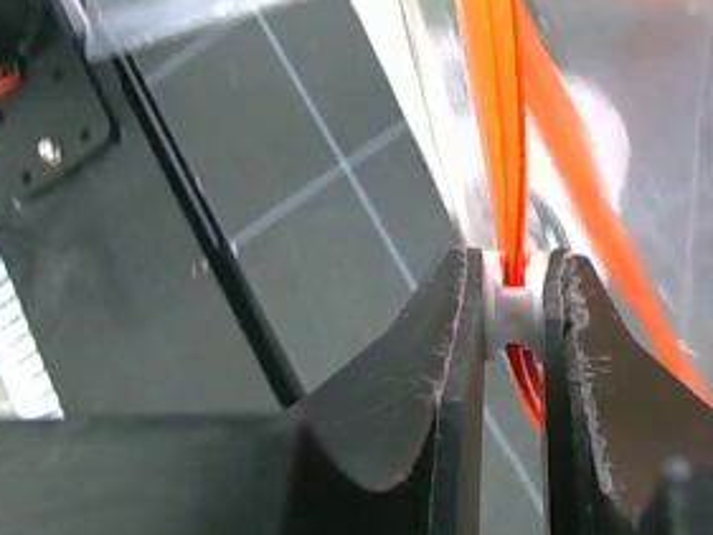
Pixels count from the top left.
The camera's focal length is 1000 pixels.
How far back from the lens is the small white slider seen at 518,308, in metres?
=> 0.136
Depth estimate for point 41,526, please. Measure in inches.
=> 1.4
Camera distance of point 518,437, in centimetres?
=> 45.1
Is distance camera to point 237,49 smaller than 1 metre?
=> yes
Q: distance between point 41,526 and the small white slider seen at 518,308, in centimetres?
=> 10.6
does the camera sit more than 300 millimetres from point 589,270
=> no
